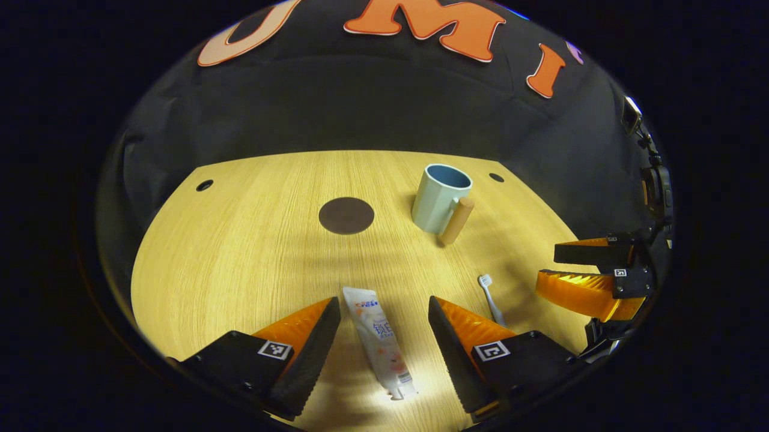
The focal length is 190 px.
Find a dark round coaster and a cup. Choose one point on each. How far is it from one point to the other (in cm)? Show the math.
Dark round coaster: pixel (345, 215), depth ≈ 31.1 cm
Cup: pixel (441, 209), depth ≈ 26.3 cm
Gap across the image ≈ 14.5 cm
Depth gap = 31.1 − 26.3 = 4.8 cm
Straight-line distance = √(gap across the image² + depth gap²) = √(14.5² + 4.8²) = 15.3 cm
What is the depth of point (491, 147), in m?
0.52
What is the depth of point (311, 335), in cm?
8.5
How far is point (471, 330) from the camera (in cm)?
8.8
